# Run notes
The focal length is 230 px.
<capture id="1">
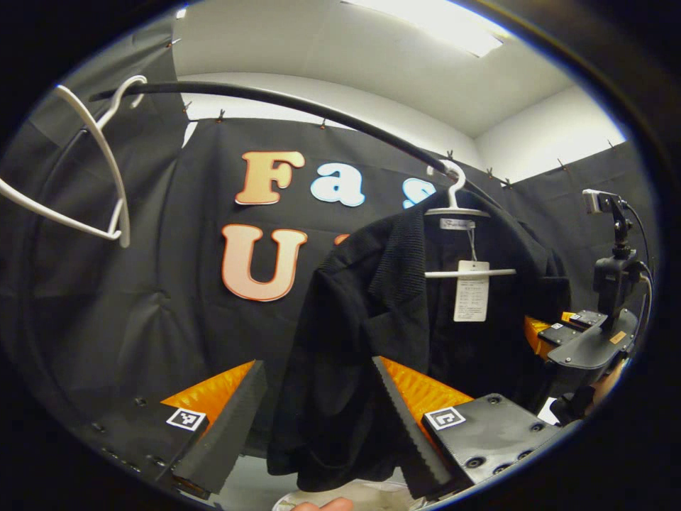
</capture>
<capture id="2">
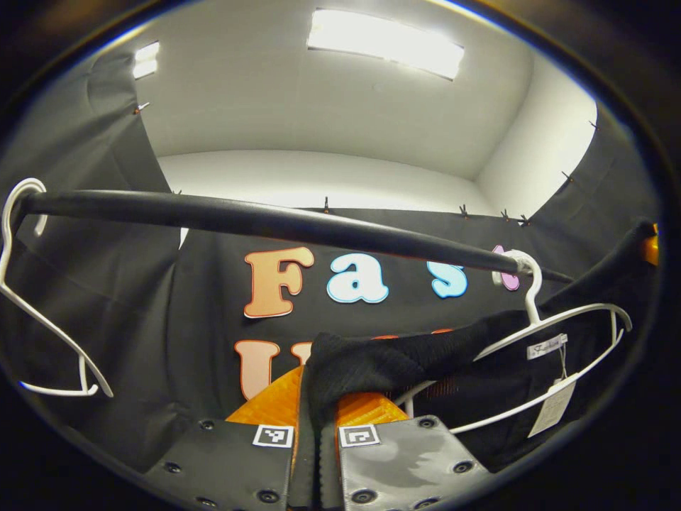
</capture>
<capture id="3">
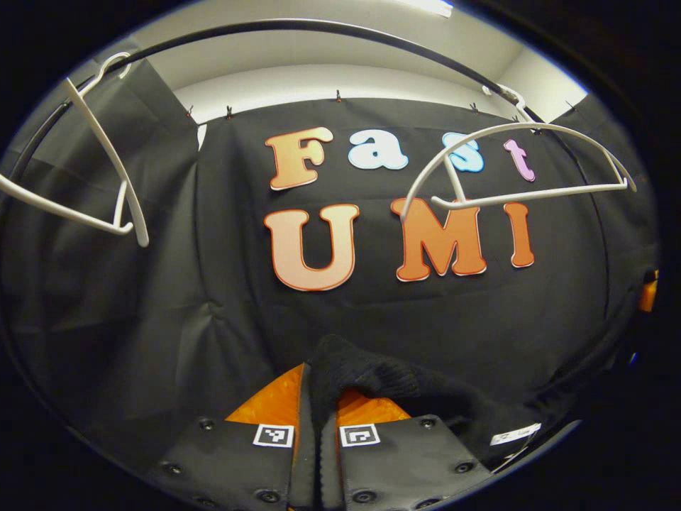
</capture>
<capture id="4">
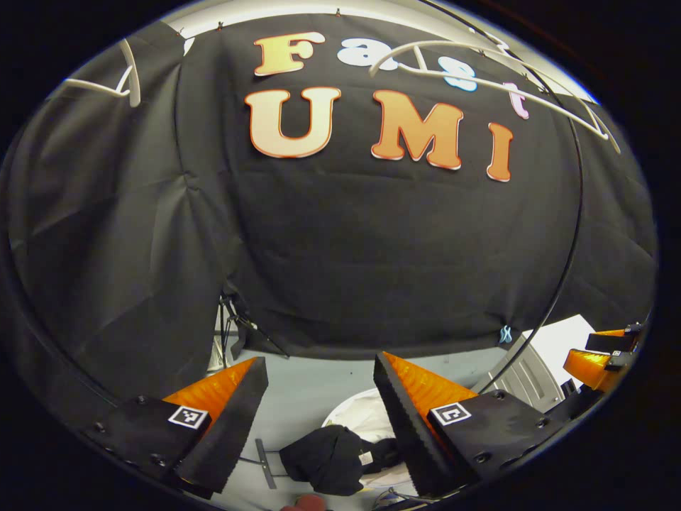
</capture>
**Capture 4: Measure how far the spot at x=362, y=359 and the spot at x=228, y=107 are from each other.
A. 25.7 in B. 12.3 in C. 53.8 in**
C.

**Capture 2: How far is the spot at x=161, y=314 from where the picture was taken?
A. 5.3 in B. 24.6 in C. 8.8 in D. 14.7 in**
B.

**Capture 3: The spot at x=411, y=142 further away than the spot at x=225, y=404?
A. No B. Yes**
B.

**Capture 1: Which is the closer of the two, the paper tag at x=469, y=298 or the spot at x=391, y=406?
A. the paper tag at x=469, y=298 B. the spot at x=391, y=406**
B.

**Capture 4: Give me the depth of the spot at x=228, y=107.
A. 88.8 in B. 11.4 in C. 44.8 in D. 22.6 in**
D.

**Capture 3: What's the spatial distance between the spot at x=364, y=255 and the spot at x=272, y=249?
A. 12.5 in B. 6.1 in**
A.

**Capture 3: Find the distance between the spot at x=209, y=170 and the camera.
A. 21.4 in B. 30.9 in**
B.

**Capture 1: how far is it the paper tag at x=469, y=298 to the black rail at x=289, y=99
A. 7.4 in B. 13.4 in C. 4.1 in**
B.

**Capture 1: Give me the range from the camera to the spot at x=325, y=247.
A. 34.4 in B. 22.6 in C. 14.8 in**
A.

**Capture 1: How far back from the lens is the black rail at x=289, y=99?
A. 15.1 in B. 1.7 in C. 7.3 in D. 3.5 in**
C.

